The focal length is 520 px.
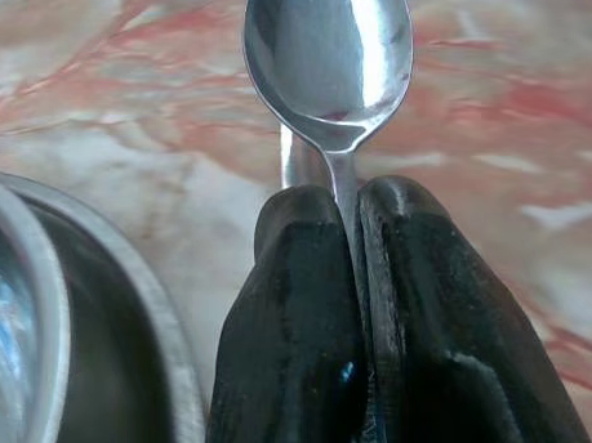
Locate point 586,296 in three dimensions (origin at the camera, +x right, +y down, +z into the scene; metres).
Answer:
(0.088, 0.023, 0.161)

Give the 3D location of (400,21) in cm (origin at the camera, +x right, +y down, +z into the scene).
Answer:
(2.6, -4.9, 12.7)

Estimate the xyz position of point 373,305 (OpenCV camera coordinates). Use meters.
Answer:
(0.010, 0.011, 0.071)

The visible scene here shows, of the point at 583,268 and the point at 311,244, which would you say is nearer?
the point at 311,244

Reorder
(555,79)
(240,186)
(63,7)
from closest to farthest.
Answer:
(240,186)
(555,79)
(63,7)

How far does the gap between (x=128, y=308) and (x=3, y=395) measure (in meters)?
0.048

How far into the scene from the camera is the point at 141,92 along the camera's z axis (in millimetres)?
235

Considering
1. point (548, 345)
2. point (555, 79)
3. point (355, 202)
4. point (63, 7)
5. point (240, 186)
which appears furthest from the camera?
point (63, 7)

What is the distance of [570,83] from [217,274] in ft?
0.590

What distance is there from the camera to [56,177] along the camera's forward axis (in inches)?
7.85

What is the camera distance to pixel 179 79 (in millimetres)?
241

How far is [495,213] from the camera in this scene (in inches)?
7.23

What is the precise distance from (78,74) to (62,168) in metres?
0.067

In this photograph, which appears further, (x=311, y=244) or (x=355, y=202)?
(x=355, y=202)

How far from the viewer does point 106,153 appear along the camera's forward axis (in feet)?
0.680

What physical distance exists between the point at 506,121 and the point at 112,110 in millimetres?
169

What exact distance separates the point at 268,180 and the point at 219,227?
2.8 cm

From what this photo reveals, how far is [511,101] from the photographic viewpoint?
0.225 meters

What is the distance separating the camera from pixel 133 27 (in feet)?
0.897

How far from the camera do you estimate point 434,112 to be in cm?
22.0

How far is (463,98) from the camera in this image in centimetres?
22.7

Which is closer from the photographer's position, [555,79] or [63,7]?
[555,79]

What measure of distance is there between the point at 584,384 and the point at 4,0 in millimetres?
347
